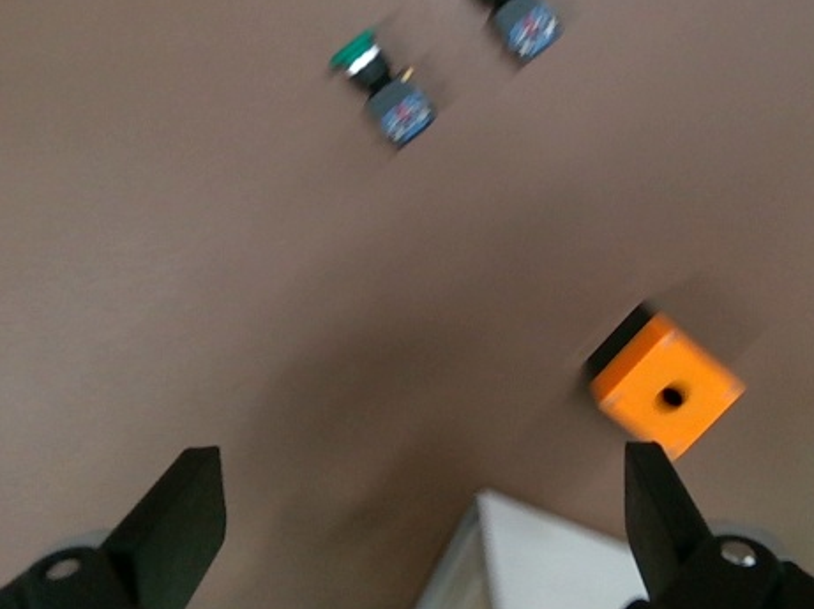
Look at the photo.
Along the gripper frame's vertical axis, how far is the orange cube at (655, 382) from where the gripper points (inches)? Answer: Move 4.1 in down.
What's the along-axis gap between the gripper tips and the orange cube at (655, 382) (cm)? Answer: 31.8 cm from the fingertips.
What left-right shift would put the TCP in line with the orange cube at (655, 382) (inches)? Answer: 5.8 in to the right.
